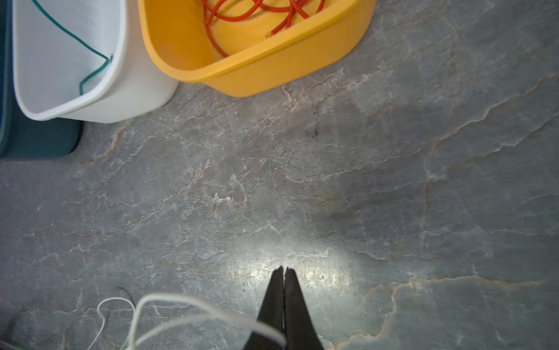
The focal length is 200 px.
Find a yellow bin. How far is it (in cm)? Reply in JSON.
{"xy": [265, 62], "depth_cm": 11.8}
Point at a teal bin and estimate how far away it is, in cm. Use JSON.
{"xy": [51, 133], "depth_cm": 23.1}
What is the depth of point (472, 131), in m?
0.126
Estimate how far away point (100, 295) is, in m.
0.240
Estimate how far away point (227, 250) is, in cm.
18.2
